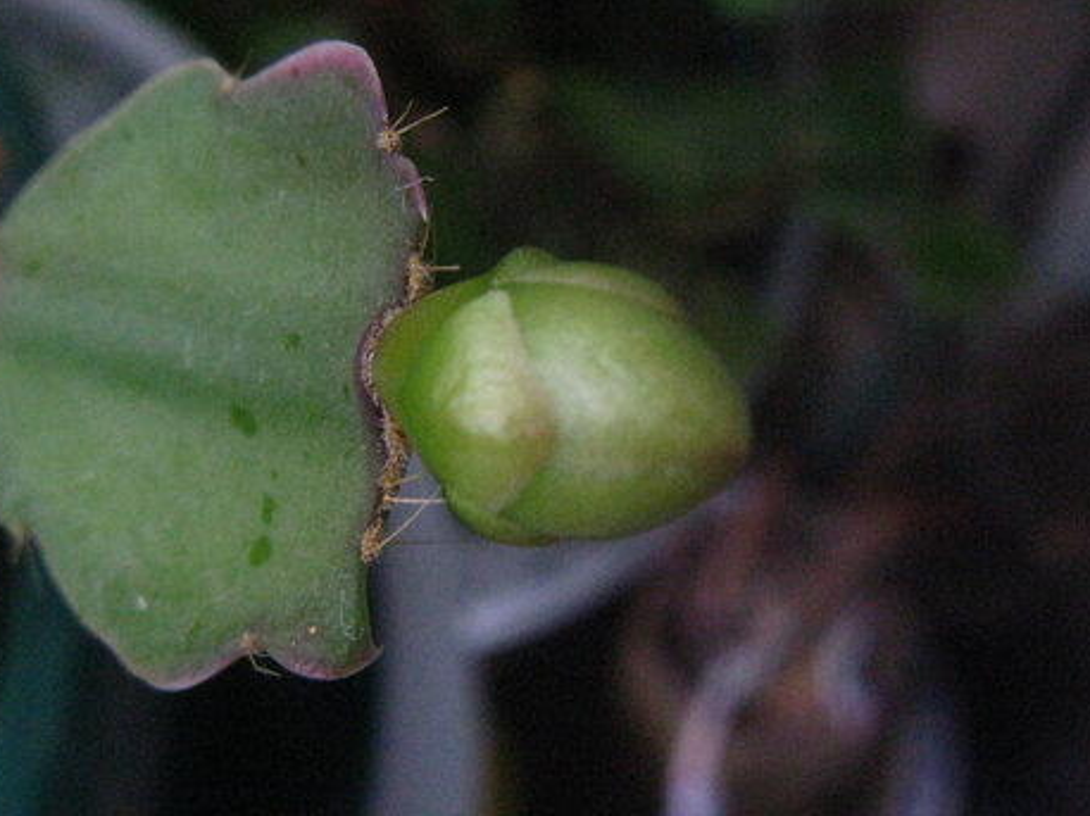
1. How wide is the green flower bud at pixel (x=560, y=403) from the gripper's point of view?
Best guess: 1.1 centimeters.
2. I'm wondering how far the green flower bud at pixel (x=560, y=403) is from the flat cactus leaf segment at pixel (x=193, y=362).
I'd say 1.9 centimeters.
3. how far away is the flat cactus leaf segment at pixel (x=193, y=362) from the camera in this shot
The flat cactus leaf segment at pixel (x=193, y=362) sits about 9.3 centimeters away.
